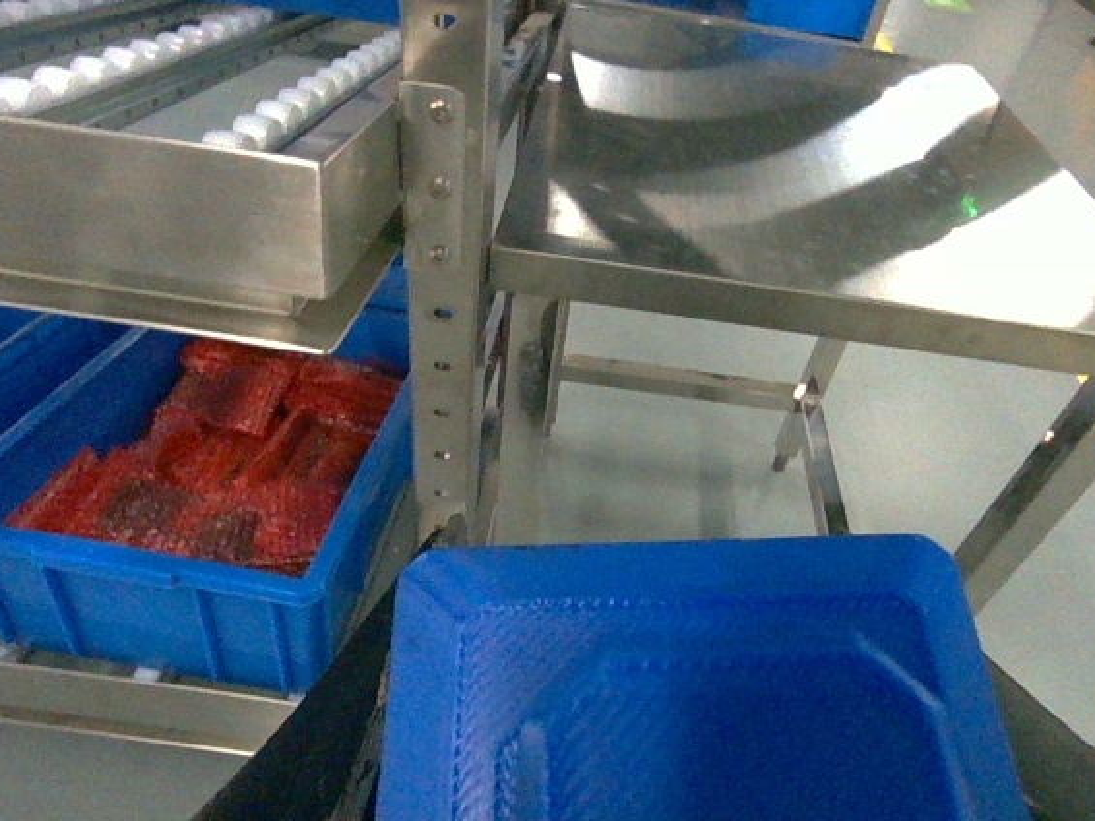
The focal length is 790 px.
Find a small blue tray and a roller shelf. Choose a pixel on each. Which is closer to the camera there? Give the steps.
Small blue tray: pixel (714, 723), depth ≈ 6.0 cm
Roller shelf: pixel (154, 64), depth ≈ 58.2 cm
Depths: 6.0 < 58.2
Closer to the camera: small blue tray
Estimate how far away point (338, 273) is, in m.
0.385
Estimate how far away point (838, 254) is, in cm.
62.3
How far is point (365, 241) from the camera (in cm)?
42.8
